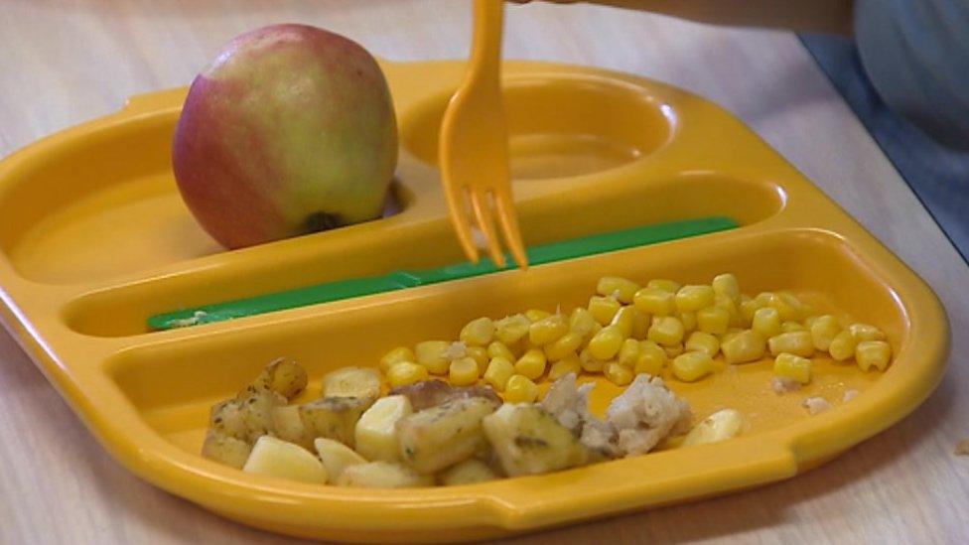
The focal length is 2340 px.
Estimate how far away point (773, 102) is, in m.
0.829
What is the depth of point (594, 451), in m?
0.598
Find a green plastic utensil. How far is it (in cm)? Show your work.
Pixel: (434, 276)
Opposite edges: (148, 324), (732, 220)
Size in pixels = sqrt((732 - 148)**2 + (324 - 220)**2) = 593 px
True size ~ 17.7 cm
Distance = focal length * true size / size in pixels = 2340 * 17.7 / 593 = 69.8 cm
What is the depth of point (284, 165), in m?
0.706
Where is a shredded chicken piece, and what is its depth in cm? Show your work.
Pixel: (579, 415)
Opposite edges: (553, 382), (614, 457)
Size in pixels = sqrt((614 - 553)**2 + (457 - 382)**2) = 97 px
True size ~ 2.5 cm
Distance = focal length * true size / size in pixels = 2340 * 2.5 / 97 = 60.3 cm
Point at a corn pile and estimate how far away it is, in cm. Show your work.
Pixel: (638, 338)
Opposite edges: (380, 361), (873, 326)
Size in pixels = sqrt((873 - 380)**2 + (361 - 326)**2) = 494 px
True size ~ 14.3 cm
Distance = focal length * true size / size in pixels = 2340 * 14.3 / 494 = 67.7 cm
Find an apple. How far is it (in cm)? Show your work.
Pixel: (285, 136)
Opposite edges: (188, 205), (378, 68)
Size in pixels = sqrt((378 - 188)**2 + (205 - 68)**2) = 234 px
True size ~ 7.2 cm
Distance = focal length * true size / size in pixels = 2340 * 7.2 / 234 = 72.0 cm
